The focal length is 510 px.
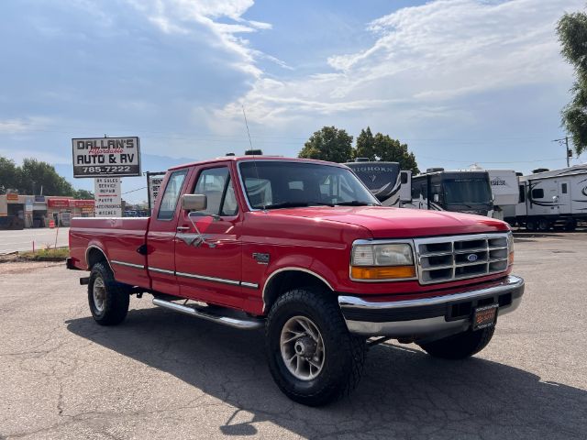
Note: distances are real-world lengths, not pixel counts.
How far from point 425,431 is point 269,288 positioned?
168 cm

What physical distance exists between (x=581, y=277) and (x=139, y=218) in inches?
355

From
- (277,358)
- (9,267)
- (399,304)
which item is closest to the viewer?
(399,304)

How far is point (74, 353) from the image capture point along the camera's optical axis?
5.72 m

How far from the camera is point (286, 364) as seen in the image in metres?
4.27

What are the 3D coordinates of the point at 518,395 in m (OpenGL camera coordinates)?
(1.89, -1.47, -4.24)

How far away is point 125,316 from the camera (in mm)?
7145

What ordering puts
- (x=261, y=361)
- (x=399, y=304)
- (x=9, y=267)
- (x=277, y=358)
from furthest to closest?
(x=9, y=267)
(x=261, y=361)
(x=277, y=358)
(x=399, y=304)

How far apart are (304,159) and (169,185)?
5.54ft

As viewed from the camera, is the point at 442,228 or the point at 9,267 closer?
the point at 442,228

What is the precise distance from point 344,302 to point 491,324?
140cm

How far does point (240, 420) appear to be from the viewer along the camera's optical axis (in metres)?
3.83

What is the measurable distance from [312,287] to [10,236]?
4212 centimetres

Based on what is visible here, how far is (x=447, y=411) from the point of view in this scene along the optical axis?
3.96 meters

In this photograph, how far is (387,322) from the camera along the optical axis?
359 cm

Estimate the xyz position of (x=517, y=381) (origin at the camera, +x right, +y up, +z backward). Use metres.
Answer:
(2.02, -1.46, -4.56)

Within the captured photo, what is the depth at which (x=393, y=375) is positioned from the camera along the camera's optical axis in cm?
484

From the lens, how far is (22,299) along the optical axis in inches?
376

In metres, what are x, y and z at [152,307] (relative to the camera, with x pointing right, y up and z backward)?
(-2.38, -1.48, -8.55)

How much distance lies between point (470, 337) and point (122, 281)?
14.3 feet

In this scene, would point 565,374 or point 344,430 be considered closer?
point 344,430

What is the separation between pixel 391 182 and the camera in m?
20.0

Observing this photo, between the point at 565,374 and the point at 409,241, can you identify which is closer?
the point at 409,241
